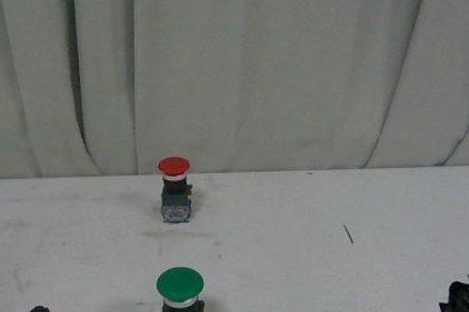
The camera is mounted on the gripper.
1. is the green button seen at (181, 284) less than 5.6cm across
yes
2. In the camera's frame, what displacement brings the red button seen at (175, 165) to where the green button seen at (181, 284) is? Give left/right, up/down and forward/back. I need it in centimetres.
1.1cm to the right, then 11.1cm down, then 17.8cm back
